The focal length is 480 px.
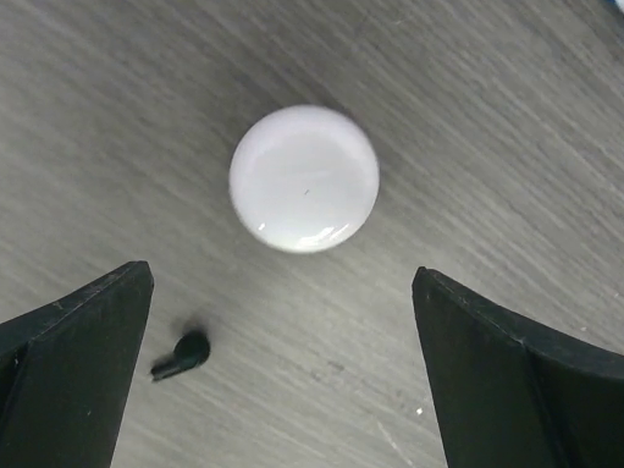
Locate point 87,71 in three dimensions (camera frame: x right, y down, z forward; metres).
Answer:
(-0.073, -0.053, 0.149)

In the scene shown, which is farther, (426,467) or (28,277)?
(426,467)

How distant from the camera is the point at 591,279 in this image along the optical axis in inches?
7.83

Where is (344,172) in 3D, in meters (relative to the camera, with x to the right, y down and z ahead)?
(0.010, -0.019, 0.152)

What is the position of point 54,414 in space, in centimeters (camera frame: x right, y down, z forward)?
(-4.7, 3.3, 8.6)

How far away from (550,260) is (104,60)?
18.0cm

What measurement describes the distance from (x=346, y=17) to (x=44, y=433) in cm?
13.6

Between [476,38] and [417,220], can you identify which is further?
[417,220]

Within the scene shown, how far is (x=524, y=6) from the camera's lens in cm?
15.3

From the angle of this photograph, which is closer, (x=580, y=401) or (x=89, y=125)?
(x=580, y=401)

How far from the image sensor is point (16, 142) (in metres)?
0.157

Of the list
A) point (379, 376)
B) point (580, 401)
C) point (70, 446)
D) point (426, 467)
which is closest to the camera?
point (580, 401)

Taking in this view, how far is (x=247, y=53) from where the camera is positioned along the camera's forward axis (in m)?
0.151

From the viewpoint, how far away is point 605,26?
157 millimetres

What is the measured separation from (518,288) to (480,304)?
99mm

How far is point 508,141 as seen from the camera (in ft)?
0.562

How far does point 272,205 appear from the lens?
157mm

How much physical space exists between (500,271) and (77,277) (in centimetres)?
16.6

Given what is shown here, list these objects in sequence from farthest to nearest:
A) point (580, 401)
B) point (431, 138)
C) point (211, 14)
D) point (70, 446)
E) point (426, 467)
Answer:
point (426, 467) → point (431, 138) → point (211, 14) → point (70, 446) → point (580, 401)

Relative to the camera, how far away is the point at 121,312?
120mm

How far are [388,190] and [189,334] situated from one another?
0.098m

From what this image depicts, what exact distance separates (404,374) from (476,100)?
0.118m

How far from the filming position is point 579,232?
189 mm
